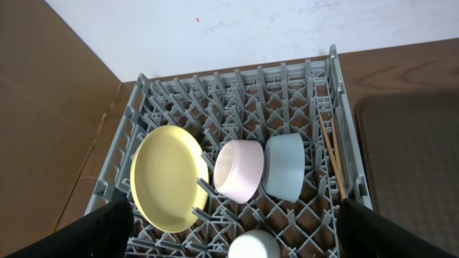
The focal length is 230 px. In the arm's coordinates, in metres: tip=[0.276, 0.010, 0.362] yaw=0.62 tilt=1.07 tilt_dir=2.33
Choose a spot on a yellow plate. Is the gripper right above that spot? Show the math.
Yellow plate: at (169, 165)
Where the gripper would land: below the picture
Error right in the picture: about -0.179 m
Error up in the picture: about 0.157 m
Picture right, in the arm's axes = (cos(yaw), sin(yaw)) = (cos(0.62), sin(0.62)) = (0.814, 0.581)
Picture up, in the arm's axes = (-sin(yaw), cos(yaw)) = (-0.581, 0.814)
Move = error right * picture right + error up * picture up = -0.179 * (0.814, 0.581) + 0.157 * (-0.581, 0.814) = (-0.237, 0.024) m
New position = tip + move = (0.276, 0.010) + (-0.237, 0.024) = (0.039, 0.034) m
Length of the move = sqrt((-0.237)^2 + 0.024^2) = 0.238 m
Lined up (within 0.02 m)? 0.238 >= 0.02, so no
